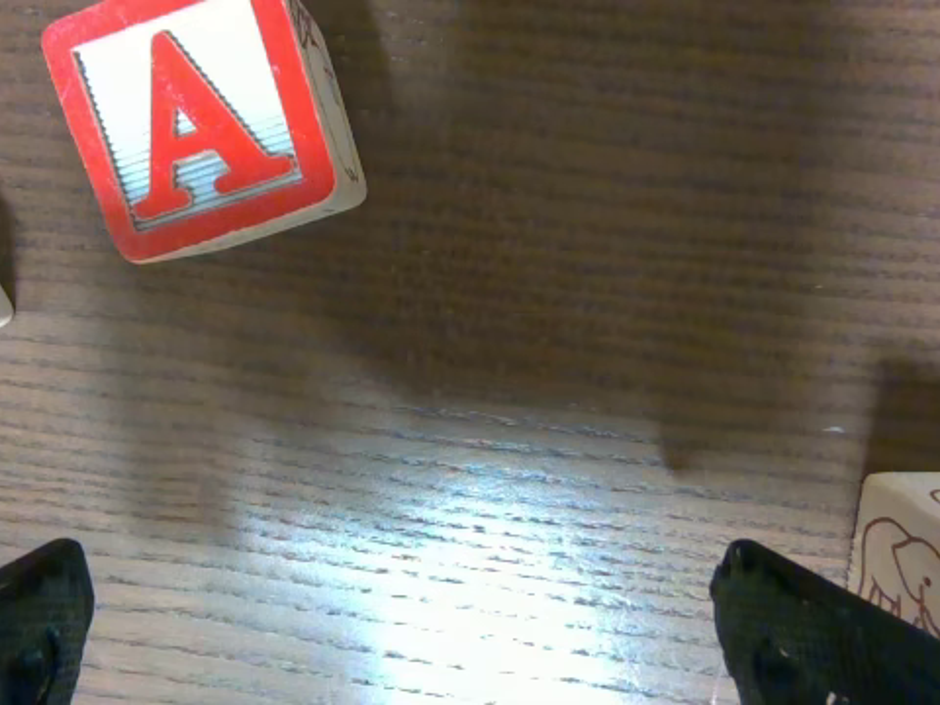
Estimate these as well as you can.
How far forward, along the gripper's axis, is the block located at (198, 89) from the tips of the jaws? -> 0.4 inches
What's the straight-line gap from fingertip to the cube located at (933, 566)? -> 3.1 inches
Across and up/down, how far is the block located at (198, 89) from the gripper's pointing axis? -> Left 0.9 inches, up 2.7 inches
